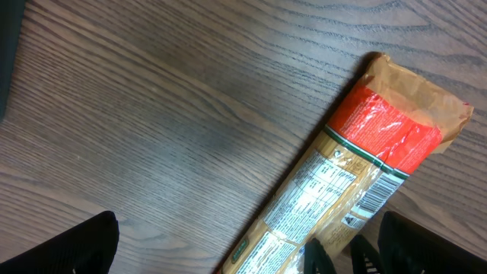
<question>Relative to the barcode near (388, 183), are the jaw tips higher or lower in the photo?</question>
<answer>lower</answer>
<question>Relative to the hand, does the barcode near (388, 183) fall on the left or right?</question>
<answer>right</answer>
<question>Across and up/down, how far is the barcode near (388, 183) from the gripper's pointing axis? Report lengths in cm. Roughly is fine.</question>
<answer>12 centimetres right / 5 centimetres down</answer>
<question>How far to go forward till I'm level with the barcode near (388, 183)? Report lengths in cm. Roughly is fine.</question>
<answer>roughly 9 centimetres</answer>
